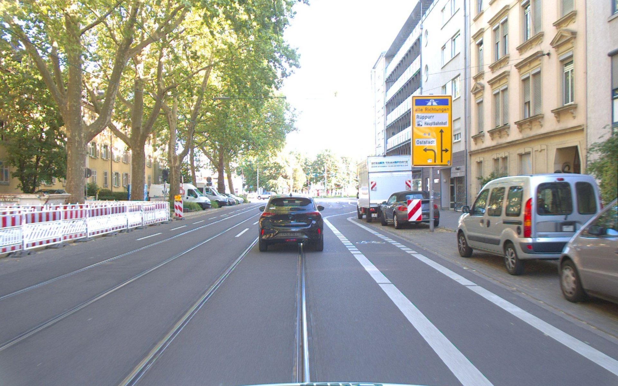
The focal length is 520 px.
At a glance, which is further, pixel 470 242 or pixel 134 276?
pixel 470 242

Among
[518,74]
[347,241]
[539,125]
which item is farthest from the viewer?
[518,74]

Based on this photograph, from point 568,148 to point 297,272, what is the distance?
52.7 feet

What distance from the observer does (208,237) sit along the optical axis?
18.2 metres

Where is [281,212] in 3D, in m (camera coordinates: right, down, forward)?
(-0.81, 0.54, 12.88)

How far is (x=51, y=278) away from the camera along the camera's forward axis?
9.74m

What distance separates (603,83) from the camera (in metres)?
18.1

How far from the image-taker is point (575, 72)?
20.0m

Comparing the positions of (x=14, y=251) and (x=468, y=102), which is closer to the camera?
(x=14, y=251)

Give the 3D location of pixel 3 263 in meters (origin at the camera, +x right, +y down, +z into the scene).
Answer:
(-7.34, 1.67, 12.26)

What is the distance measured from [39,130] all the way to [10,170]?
5.80m

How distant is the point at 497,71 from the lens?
28030 millimetres

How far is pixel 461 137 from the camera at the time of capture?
111ft

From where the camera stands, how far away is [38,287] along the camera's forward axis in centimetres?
884

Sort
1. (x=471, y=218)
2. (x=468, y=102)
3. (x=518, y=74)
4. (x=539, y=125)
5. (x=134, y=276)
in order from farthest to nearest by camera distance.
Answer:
(x=468, y=102)
(x=518, y=74)
(x=539, y=125)
(x=471, y=218)
(x=134, y=276)

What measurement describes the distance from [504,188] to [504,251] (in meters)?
1.17

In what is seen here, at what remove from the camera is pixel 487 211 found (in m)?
10.8

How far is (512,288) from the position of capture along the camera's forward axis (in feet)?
27.6

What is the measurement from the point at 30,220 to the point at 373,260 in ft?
30.3

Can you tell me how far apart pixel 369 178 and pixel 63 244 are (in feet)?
46.5

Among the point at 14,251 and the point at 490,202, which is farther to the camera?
the point at 14,251

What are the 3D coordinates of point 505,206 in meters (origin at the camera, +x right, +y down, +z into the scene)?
(3.71, 0.31, 10.07)

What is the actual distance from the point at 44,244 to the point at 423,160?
12.7m
